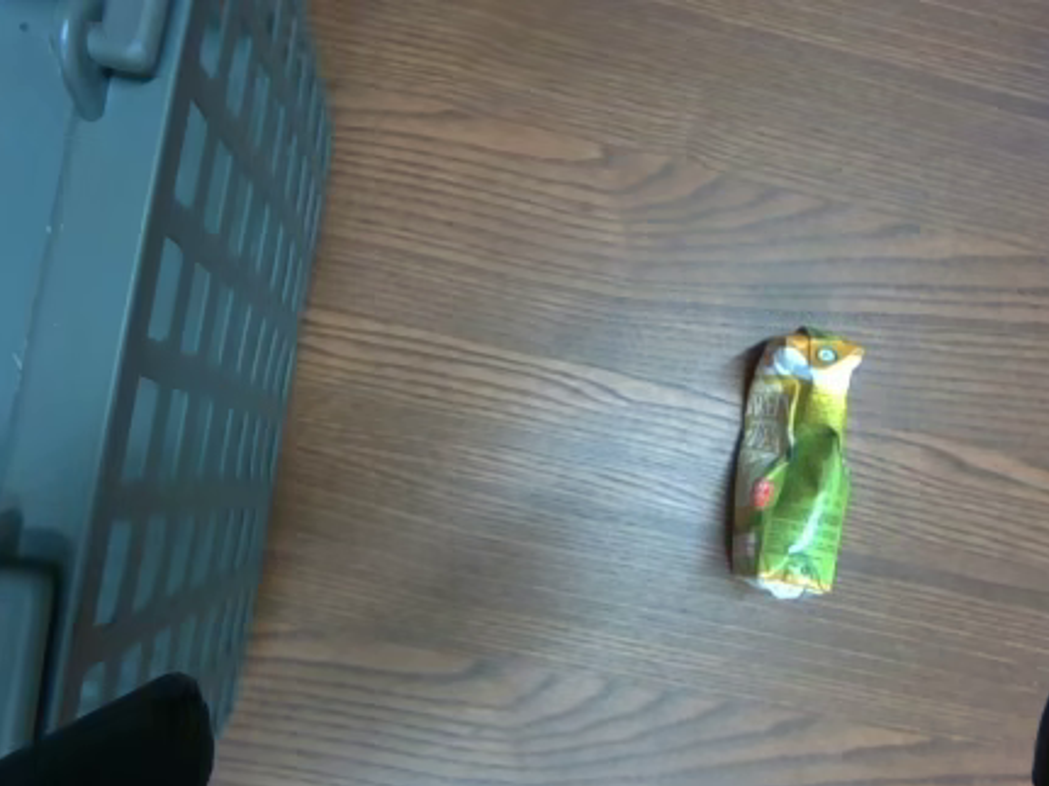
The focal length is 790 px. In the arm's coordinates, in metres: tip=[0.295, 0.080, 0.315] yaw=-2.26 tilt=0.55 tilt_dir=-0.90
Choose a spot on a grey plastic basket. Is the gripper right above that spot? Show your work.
Grey plastic basket: pixel (69, 278)
Spot straight below the gripper: (531, 554)
Gap right in the image ≈ -0.109 m
Gap up in the image ≈ 0.074 m
Image right, in the arm's axes = (cos(yaw), sin(yaw)) = (cos(-2.26), sin(-2.26)) = (-0.636, -0.772)
Image up, in the arm's axes = (-sin(yaw), cos(yaw)) = (0.772, -0.636)
Move = gap right × image right + gap up × image up = -0.109 × (-0.636, -0.772) + 0.074 × (0.772, -0.636) = (0.126, 0.037) m
Goal = tip + move = (0.295, 0.080) + (0.126, 0.037) = (0.421, 0.117) m
Length of the move = √(0.126² + 0.037²) = 0.131 m
Lined up (within 0.02 m)? 0.131 ≥ 0.02, so no
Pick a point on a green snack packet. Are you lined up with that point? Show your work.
Green snack packet: pixel (789, 475)
Spot straight below the gripper: (531, 554)
Gap right in the image ≈ 0.124 m
Gap up in the image ≈ 0.043 m
Image right, in the arm's axes = (cos(yaw), sin(yaw)) = (cos(-2.26), sin(-2.26)) = (-0.636, -0.772)
Image up, in the arm's axes = (-sin(yaw), cos(yaw)) = (0.772, -0.636)
Move = gap right × image right + gap up × image up = 0.124 × (-0.636, -0.772) + 0.043 × (0.772, -0.636) = (-0.046, -0.123) m
Goal = tip + move = (0.295, 0.080) + (-0.046, -0.123) = (0.249, -0.043) m
Length of the move = √((-0.046)² + (-0.123)²) = 0.131 m
Lined up (within 0.02 m)? 0.131 ≥ 0.02, so no
